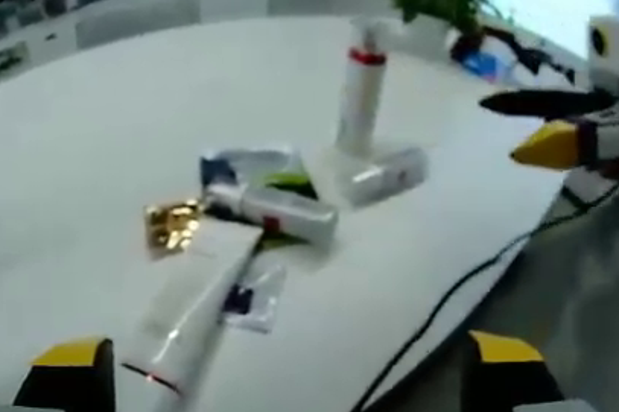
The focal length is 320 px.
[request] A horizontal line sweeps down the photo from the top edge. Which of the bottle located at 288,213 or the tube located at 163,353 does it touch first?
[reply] The bottle.
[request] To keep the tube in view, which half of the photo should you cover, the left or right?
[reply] Right.
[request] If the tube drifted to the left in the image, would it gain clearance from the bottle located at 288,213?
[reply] Yes.
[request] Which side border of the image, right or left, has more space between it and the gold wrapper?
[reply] Right.
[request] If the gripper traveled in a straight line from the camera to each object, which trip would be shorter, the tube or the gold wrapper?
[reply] The tube.
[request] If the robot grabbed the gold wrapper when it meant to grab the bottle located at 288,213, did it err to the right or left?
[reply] Left.
